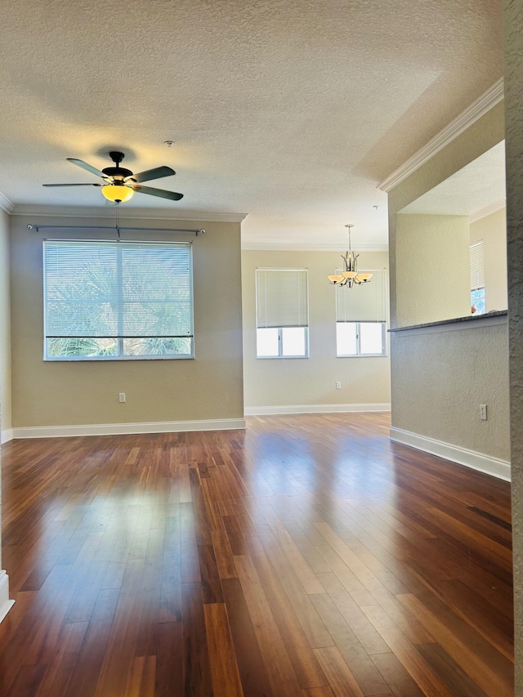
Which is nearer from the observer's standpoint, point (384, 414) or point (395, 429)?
point (395, 429)

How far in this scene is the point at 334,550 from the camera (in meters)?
2.07

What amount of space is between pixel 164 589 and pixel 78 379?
4466 mm

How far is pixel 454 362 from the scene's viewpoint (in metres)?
3.87

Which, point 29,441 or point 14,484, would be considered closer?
point 14,484

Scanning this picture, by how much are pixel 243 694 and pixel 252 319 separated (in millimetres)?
6634

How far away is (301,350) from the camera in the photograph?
780 centimetres

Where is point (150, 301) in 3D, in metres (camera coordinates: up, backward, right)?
(0.64, -5.87, -1.49)

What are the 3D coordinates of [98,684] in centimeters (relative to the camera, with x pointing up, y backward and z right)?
(-93, -121, -45)

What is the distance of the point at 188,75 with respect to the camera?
9.53 feet

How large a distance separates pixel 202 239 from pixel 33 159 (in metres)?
2.31

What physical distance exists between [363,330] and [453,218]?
11.1 feet

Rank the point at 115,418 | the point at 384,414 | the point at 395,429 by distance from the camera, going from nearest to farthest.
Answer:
the point at 395,429 < the point at 115,418 < the point at 384,414

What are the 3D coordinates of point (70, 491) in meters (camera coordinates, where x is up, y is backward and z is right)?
(-1.03, -3.13, -1.37)

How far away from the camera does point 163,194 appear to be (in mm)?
4082

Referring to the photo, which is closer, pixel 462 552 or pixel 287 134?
pixel 462 552

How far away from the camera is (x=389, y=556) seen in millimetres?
1986

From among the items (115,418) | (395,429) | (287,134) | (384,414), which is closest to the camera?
(287,134)

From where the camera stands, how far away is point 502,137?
10.2 feet

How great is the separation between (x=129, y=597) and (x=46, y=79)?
10.4ft

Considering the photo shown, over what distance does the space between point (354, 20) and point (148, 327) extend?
429cm

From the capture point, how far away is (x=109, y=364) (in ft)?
18.9

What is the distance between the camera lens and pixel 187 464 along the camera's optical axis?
12.9ft
